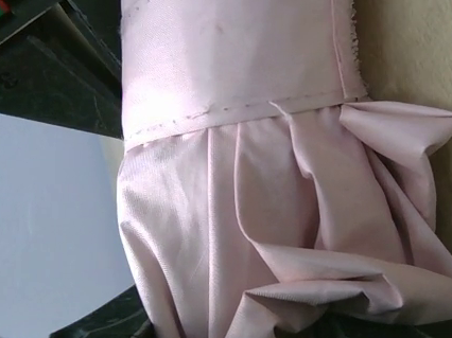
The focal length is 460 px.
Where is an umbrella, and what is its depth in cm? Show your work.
Location: (276, 182)
Opposite edges: (118, 178), (447, 138)
Size in pixels = √((447 − 118)² + (178 − 138)²) = 331 px
Actual size ≈ 7.1 cm
Depth = focal length × actual size / size in pixels = 460 × 7.1 / 331 = 9.9 cm
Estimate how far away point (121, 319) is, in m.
0.085
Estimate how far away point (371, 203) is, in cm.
9.5
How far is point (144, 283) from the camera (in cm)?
9.1
